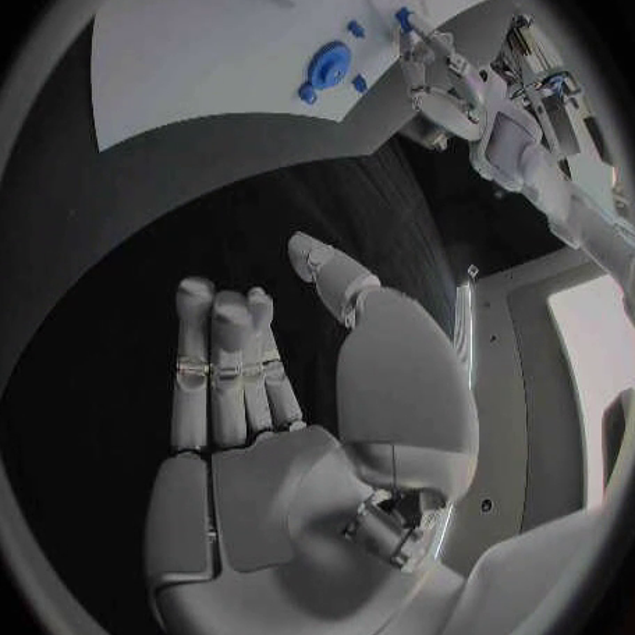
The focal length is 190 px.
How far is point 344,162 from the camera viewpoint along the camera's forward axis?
1120mm

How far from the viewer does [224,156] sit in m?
0.210

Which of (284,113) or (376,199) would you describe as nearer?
(284,113)

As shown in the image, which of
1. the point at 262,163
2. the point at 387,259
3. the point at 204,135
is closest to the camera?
the point at 204,135

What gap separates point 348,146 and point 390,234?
3.372ft

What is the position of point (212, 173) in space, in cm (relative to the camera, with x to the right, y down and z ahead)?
(-15.3, -17.2, 22.0)

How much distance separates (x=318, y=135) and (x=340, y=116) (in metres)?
0.059

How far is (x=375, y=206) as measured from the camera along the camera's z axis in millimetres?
1293

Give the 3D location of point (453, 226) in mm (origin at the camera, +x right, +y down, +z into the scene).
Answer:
(2204, -1174, 2473)

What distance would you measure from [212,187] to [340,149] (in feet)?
1.310

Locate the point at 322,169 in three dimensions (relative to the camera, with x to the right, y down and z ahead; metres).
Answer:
(0.035, -0.681, 0.957)

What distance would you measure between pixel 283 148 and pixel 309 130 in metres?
0.059

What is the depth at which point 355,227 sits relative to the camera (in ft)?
3.548

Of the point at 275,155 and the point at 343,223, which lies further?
the point at 343,223

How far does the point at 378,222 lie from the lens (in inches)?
50.57

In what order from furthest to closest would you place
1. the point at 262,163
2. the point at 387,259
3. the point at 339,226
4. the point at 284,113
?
1. the point at 387,259
2. the point at 339,226
3. the point at 262,163
4. the point at 284,113

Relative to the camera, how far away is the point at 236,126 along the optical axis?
17.5 cm

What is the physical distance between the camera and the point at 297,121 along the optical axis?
24.7cm

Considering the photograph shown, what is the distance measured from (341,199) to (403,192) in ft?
3.879

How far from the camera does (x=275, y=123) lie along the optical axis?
0.218m

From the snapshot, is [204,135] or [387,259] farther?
[387,259]

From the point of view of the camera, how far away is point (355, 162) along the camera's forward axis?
1225 millimetres

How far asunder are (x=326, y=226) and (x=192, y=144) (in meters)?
0.812
